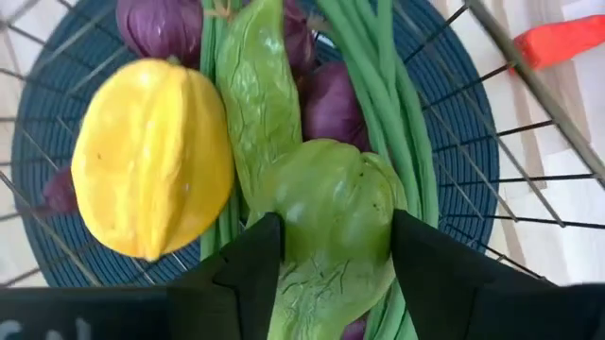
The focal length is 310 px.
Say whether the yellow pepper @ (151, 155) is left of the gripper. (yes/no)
yes
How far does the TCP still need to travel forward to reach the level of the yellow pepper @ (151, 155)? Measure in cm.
3.1 cm
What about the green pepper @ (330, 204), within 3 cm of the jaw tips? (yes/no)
yes
